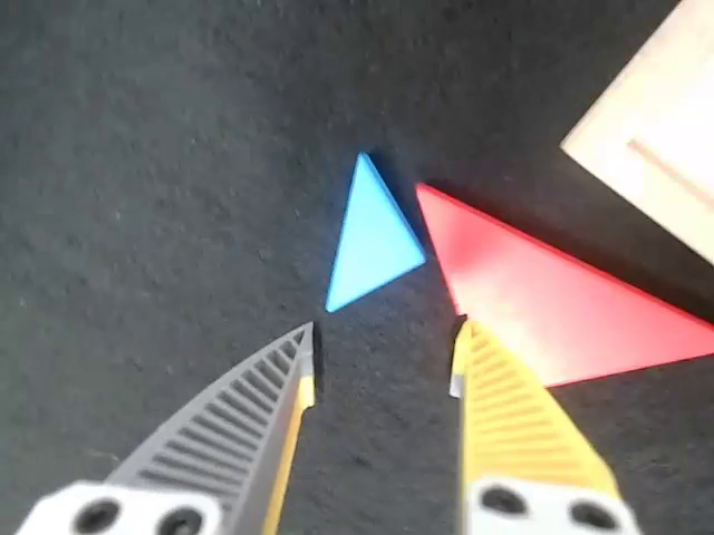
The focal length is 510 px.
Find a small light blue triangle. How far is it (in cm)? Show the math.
Location: (374, 234)
Endpoints: (340, 230), (423, 248)
Size in the image = √((423 - 340)² + (248 - 230)²) = 85 px
Physical size ≈ 2.5 cm
Depth = focal length · physical size / size in the image = 510 · 2.5 / 85 = 15.0 cm
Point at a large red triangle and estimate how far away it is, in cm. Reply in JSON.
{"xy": [548, 302], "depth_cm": 14.2}
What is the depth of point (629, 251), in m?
0.141
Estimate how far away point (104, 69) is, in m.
0.156
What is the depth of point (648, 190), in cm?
13.1
